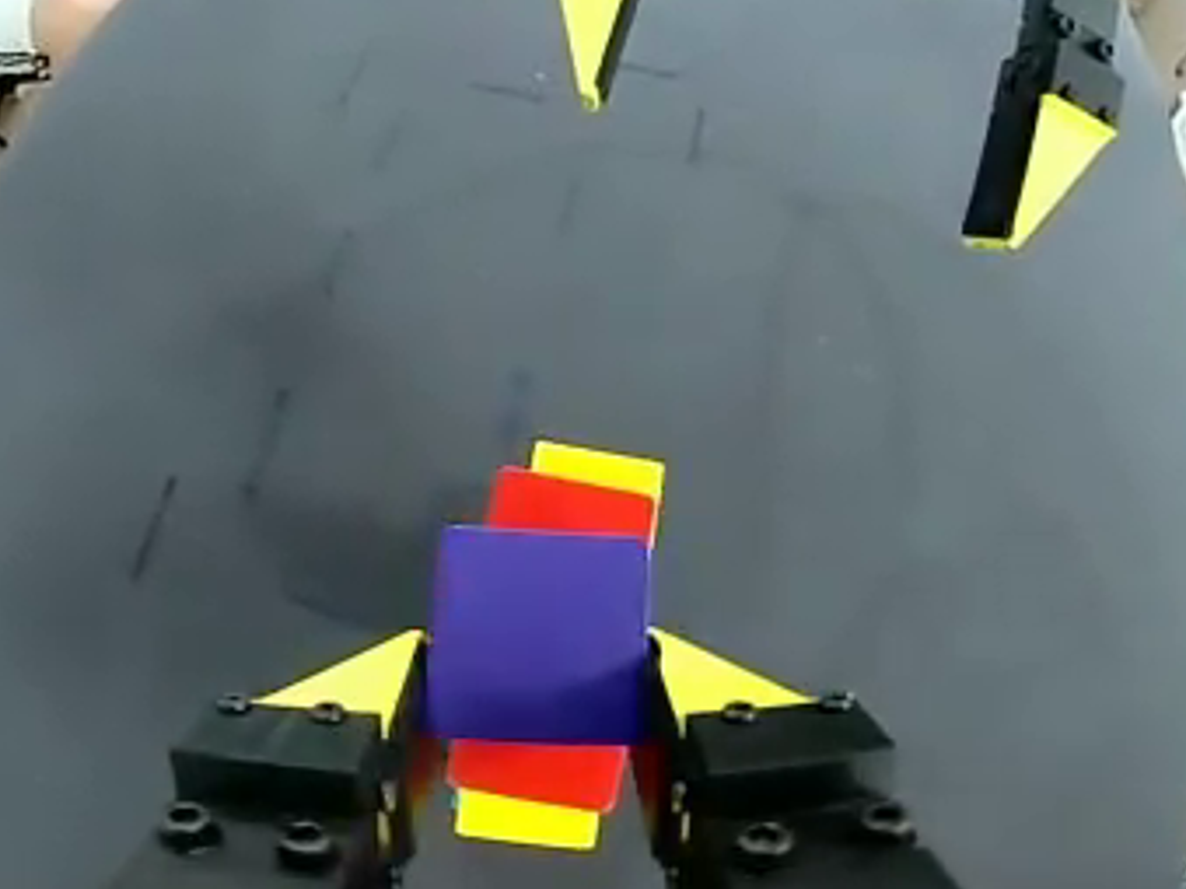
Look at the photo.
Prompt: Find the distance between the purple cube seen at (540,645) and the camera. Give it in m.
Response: 0.099

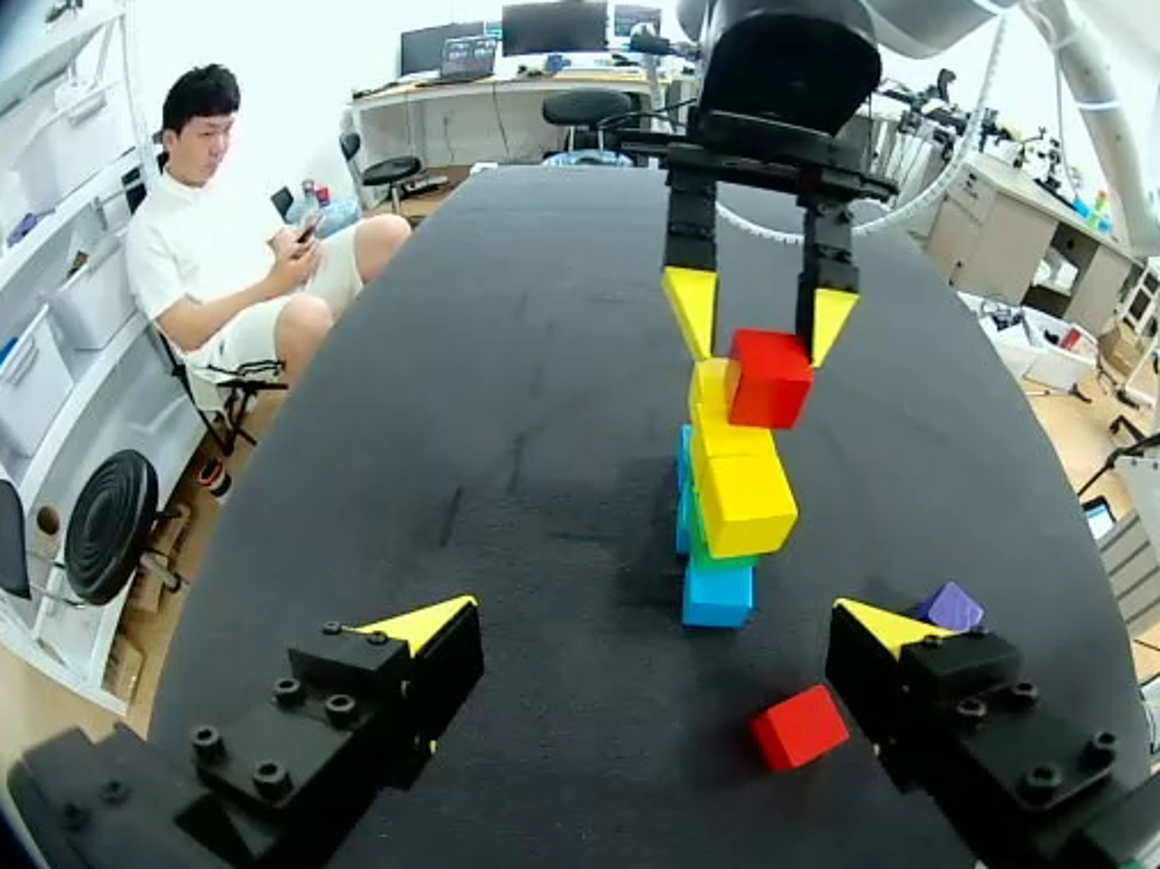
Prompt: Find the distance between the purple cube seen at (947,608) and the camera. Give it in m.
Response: 0.210

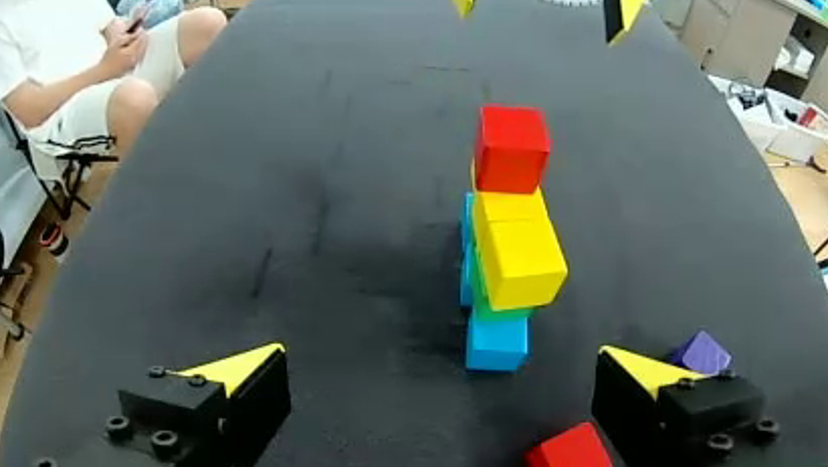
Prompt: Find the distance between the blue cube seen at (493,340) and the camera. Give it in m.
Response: 0.216

